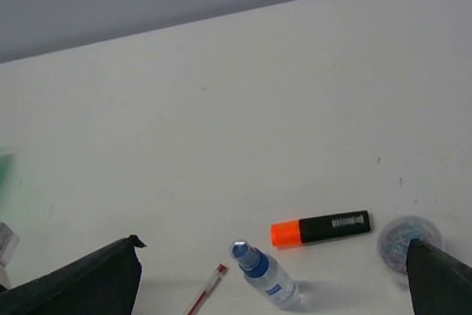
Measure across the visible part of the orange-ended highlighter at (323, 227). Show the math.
Actual span ≈ 10.5 cm
Edge pixels: (271, 237), (369, 220)
Span in the image = √((369 − 271)² + (237 − 220)²) = 99 px
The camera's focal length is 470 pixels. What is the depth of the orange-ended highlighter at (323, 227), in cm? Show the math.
Depth = focal length × actual span ÷ span in the image = 470 × 10.5 ÷ 99 = 49.8 cm
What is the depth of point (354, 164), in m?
0.53
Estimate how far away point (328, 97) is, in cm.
58.8
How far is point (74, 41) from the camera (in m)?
0.80
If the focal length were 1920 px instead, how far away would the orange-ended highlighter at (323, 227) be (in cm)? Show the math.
Depth = focal length × actual span ÷ span in the image = 1920 × 10.5 ÷ 99 = 203.6 cm
